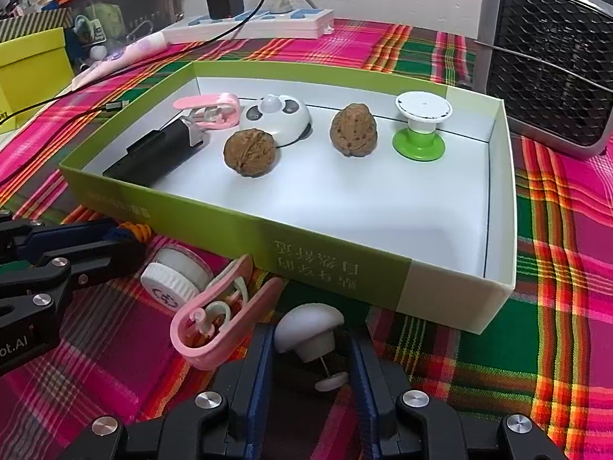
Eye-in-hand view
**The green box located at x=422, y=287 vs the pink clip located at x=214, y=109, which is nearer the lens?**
That's the green box.

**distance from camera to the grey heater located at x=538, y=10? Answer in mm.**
Estimated at 139 millimetres.

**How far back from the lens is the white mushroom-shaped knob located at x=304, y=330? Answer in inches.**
About 4.3 inches from the camera.

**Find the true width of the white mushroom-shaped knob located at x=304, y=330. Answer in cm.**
I'd say 1.9 centimetres.

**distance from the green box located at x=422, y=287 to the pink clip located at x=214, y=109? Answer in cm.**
Approximately 18.2 centimetres.

